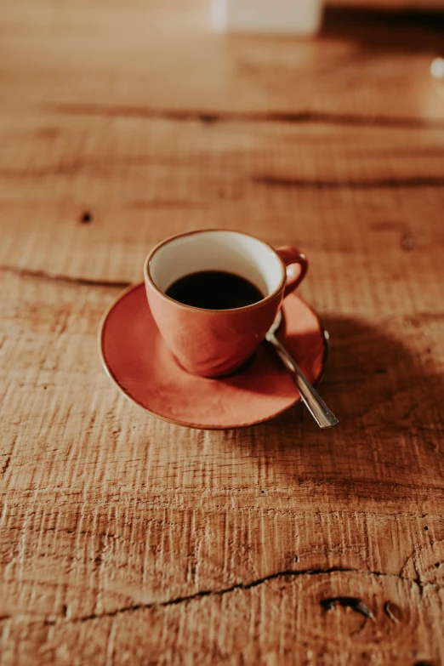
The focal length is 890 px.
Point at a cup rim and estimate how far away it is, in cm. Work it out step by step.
Position in the image: (208, 309)
Edge pixels: (144, 263), (285, 280)
Apparent size = √((285 − 144)² + (280 − 263)²) = 142 px
Actual size ≈ 7.5 cm
Depth = focal length × actual size ÷ apparent size = 890 × 7.5 ÷ 142 = 47.0 cm
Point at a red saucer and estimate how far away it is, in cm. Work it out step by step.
Position in the image: (203, 394)
Edge pixels: (103, 360), (319, 377)
Apparent size = √((319 − 103)² + (377 − 360)²) = 217 px
Actual size ≈ 12.0 cm
Depth = focal length × actual size ÷ apparent size = 890 × 12.0 ÷ 217 = 49.2 cm
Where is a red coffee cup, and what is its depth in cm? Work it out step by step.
Position in the image: (229, 326)
Edge pixels: (166, 343), (295, 247)
Apparent size = √((295 − 166)² + (343 − 247)²) = 161 px
Actual size ≈ 8.7 cm
Depth = focal length × actual size ÷ apparent size = 890 × 8.7 ÷ 161 = 48.1 cm
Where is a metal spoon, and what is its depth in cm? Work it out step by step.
Position in the image: (301, 380)
Edge pixels: (270, 327), (328, 427)
Apparent size = √((328 − 270)² + (427 − 327)²) = 116 px
Actual size ≈ 6.2 cm
Depth = focal length × actual size ÷ apparent size = 890 × 6.2 ÷ 116 = 47.6 cm
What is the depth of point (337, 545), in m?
0.437
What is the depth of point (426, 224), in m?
0.633
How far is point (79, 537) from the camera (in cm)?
43.3
